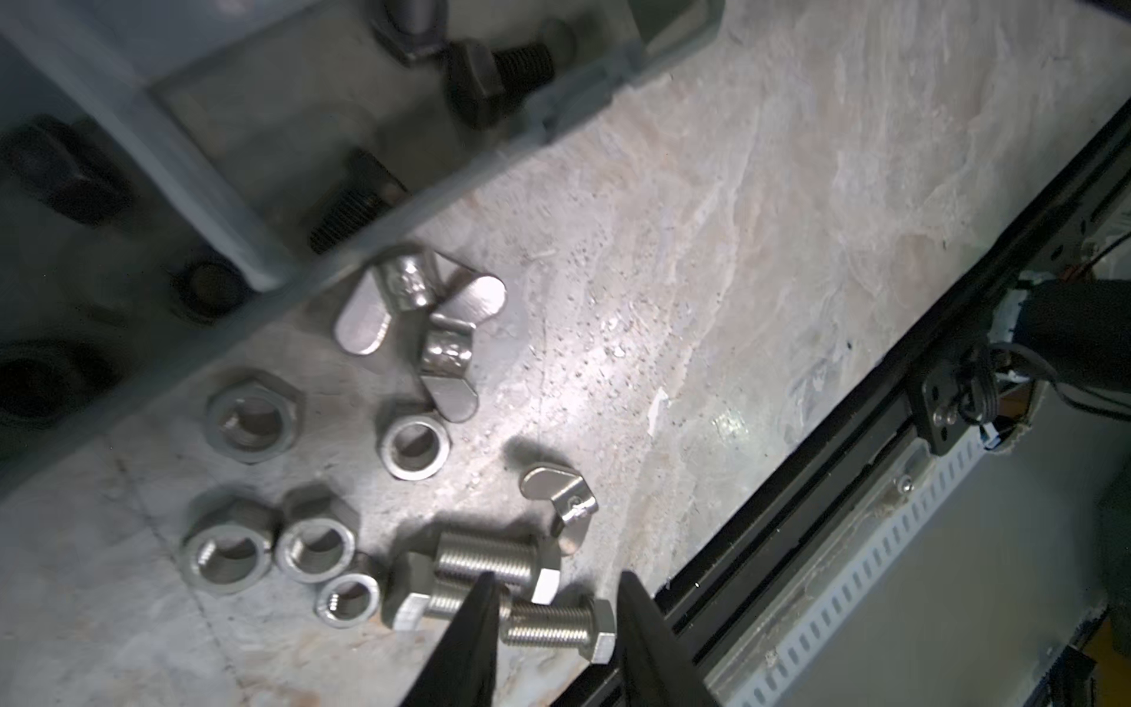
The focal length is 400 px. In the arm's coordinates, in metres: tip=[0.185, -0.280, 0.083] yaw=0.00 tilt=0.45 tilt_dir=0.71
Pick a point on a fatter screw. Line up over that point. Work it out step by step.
Fatter screw: pixel (483, 560)
Spot straight below the gripper: (488, 462)
Offset right in the image ≈ -0.006 m
Offset up in the image ≈ -0.030 m
Image right, in the arm's axes = (cos(yaw), sin(yaw)) = (cos(0.00), sin(0.00)) = (1.000, 0.000)
Image up, in the arm's axes = (-sin(yaw), cos(yaw)) = (0.000, 1.000)
Move = offset right · image right + offset up · image up = -0.006 · (1.000, 0.000) + (-0.030) · (0.000, 1.000) = (-0.006, -0.030) m
New position = tip + move = (0.185, -0.280) + (-0.006, -0.030) = (0.179, -0.310) m
Distance to move = √((-0.006)² + (-0.030)²) = 0.031 m
Lined up to begin with (within 0.02 m)? 0.031 ≥ 0.02, so no
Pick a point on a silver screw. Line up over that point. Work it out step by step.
Silver screw: pixel (554, 630)
Spot straight below the gripper: (488, 462)
Offset right in the image ≈ 0.024 m
Offset up in the image ≈ -0.070 m
Image right, in the arm's axes = (cos(yaw), sin(yaw)) = (cos(0.00), sin(0.00)) = (1.000, 0.000)
Image up, in the arm's axes = (-sin(yaw), cos(yaw)) = (0.000, 1.000)
Move = offset right · image right + offset up · image up = 0.024 · (1.000, 0.000) + (-0.070) · (0.000, 1.000) = (0.024, -0.070) m
New position = tip + move = (0.185, -0.280) + (0.024, -0.070) = (0.209, -0.350) m
Distance to move = √(0.024² + (-0.070)²) = 0.074 m
Lined up to begin with (within 0.02 m)? 0.074 ≥ 0.02, so no
